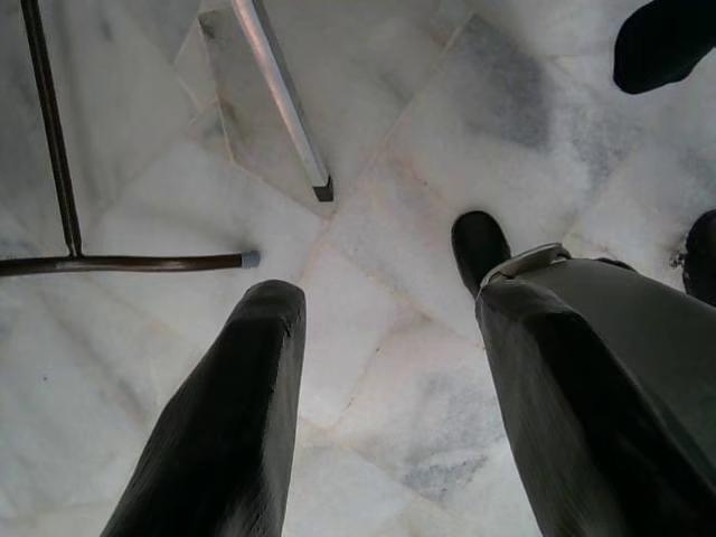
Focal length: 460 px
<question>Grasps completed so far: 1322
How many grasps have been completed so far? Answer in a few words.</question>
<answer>1322 grasps</answer>
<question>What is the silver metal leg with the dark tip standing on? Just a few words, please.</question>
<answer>On the tiled floor</answer>
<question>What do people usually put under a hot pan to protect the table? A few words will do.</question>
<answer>A trivet or heatproof mat</answer>
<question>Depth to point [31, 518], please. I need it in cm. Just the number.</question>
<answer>85.6</answer>
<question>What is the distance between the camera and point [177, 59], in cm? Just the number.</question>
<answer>65.8</answer>
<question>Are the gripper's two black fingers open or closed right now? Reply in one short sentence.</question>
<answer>The gripper is open, with a wide gap between its fingers.</answer>
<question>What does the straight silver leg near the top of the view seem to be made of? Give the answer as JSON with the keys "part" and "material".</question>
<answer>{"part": "silver leg", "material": "metal"}</answer>
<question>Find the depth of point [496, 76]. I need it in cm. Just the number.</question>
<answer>59.6</answer>
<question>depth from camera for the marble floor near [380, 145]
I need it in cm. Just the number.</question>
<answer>63.0</answer>
